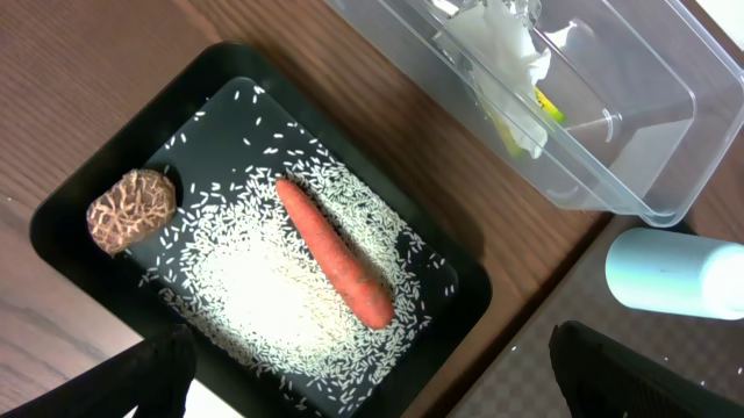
(1) Which side should I shove the black tray near column 105, row 274 from, left or right, so it slides out of the frame across the closer side edge?
A) right
B) left
Solution: A
(2) Because of the black tray near column 105, row 274, which side of the frame is the safe lane, left or right?
A) left
B) right
Solution: B
